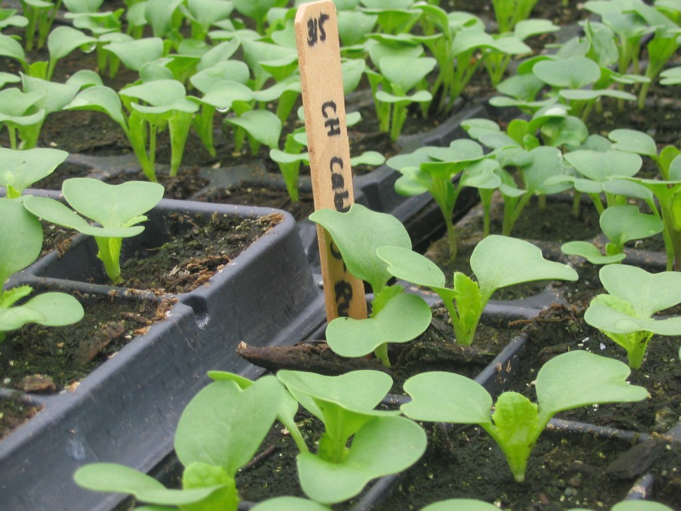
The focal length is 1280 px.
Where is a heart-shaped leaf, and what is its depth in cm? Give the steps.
Pixel: (227, 422)
Edge pixels: (177, 456), (280, 386)
Apparent span = sqrt((280 - 177)**2 + (456 - 386)**2) = 125 px
True span ~ 2.4 cm
Depth = focal length * true span / apparent span = 1280 * 2.4 / 125 = 24.6 cm
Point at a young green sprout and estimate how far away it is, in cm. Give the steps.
Pixel: (517, 407)
Edge pixels: (406, 416), (642, 387)
Apparent span = sqrt((642 - 406)**2 + (416 - 387)**2) = 238 px
True span ~ 5.0 cm
Depth = focal length * true span / apparent span = 1280 * 5.0 / 238 = 26.9 cm
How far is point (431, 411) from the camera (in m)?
0.257
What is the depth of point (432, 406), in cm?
25.9
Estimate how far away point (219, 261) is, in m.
0.328
